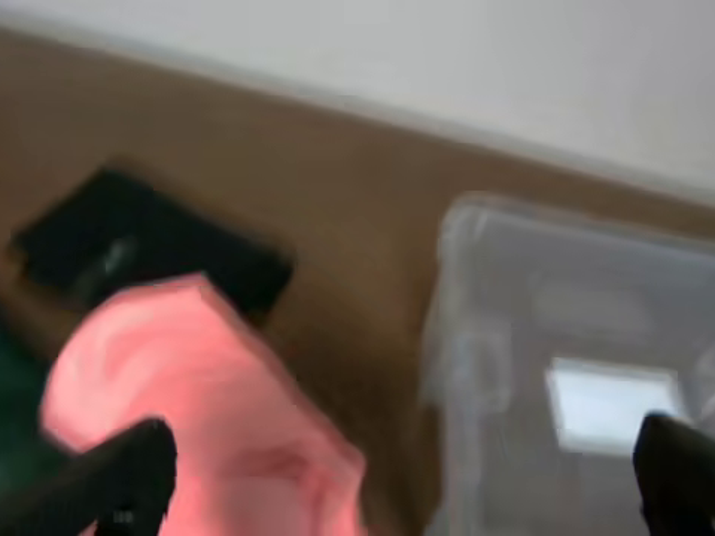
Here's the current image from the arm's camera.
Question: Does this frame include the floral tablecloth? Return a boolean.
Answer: false

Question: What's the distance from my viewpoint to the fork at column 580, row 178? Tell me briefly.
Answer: I can't answer that: there isn't a fork in the photo.

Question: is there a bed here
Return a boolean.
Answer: false

